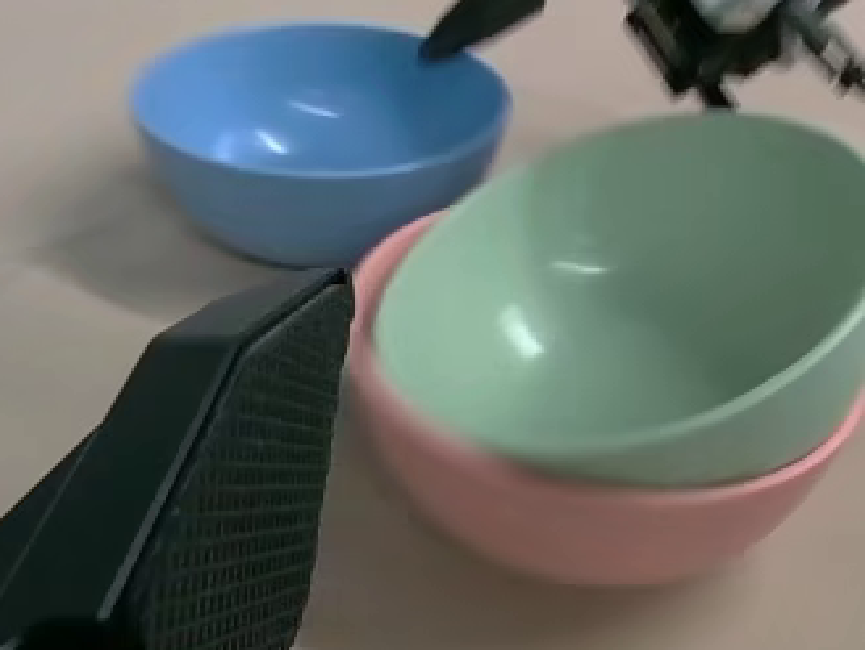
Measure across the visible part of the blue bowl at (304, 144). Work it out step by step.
Actual span ≈ 11.7 cm
Endpoints: (143, 144), (498, 144)
Span in pixels = 498 − 143 = 355 px
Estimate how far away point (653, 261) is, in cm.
31.5
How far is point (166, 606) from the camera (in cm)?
6.0
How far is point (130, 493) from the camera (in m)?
0.062
